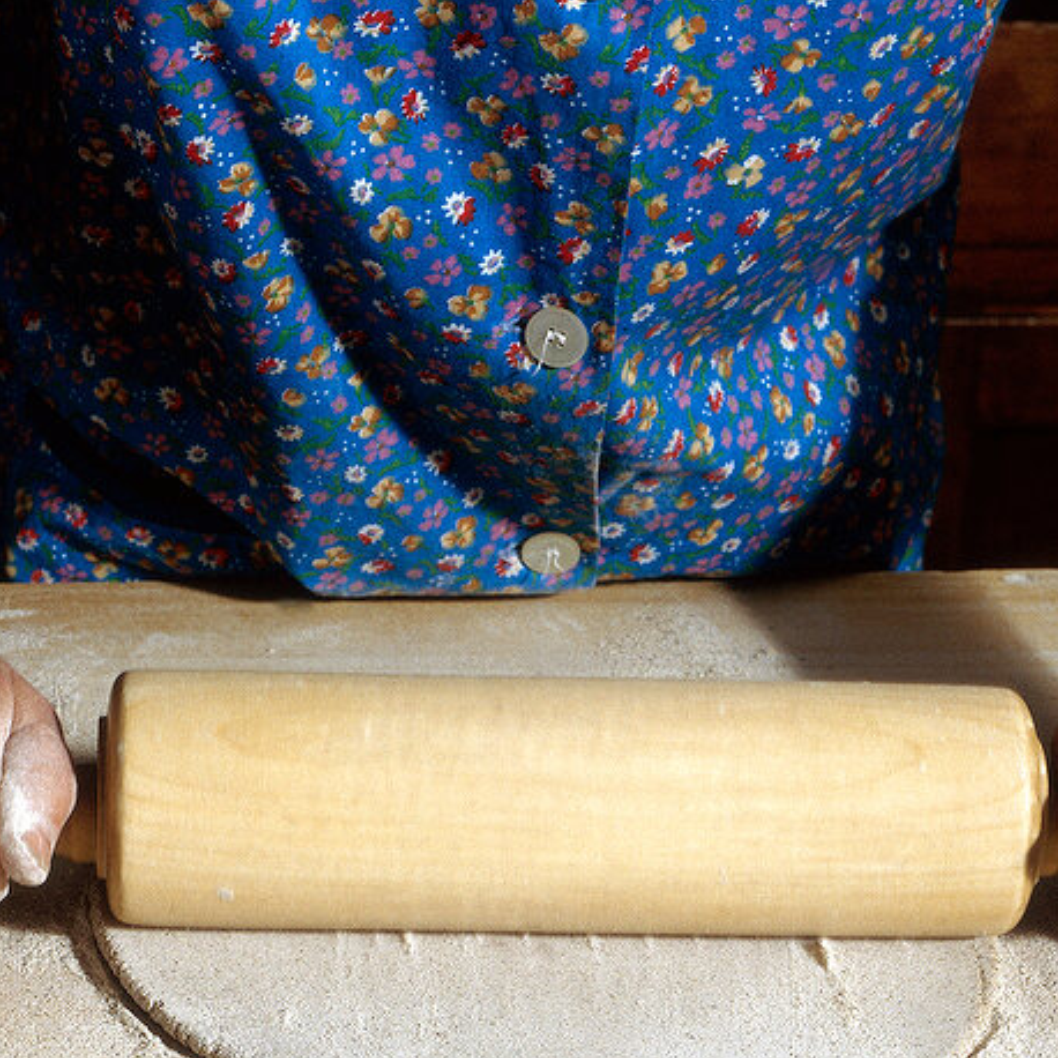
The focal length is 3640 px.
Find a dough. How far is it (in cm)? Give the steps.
Position in the image: (567, 1029)
Endpoints: (123, 996), (978, 1042)
Size in pixels = sqrt((978 - 123)^2 + (1042 - 996)^2) = 856 px
Physical size ≈ 23.0 cm
Distance from the camera = focal length * physical size / size in pixels = 3640 * 23.0 / 856 = 97.8 cm
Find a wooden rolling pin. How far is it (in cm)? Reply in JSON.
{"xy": [564, 809], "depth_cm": 99.5}
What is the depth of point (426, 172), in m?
1.12
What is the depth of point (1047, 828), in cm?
102.5
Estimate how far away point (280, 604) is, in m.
1.21
